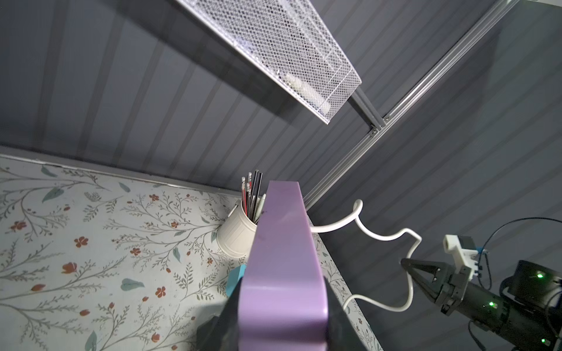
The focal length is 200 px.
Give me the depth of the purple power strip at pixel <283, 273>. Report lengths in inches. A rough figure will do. 3 inches
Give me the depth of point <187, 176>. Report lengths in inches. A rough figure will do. 22 inches
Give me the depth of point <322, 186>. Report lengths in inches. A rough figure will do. 34 inches
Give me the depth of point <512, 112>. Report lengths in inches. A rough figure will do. 21 inches
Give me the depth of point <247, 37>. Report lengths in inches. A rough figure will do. 11 inches
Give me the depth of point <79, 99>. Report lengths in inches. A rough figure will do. 14 inches
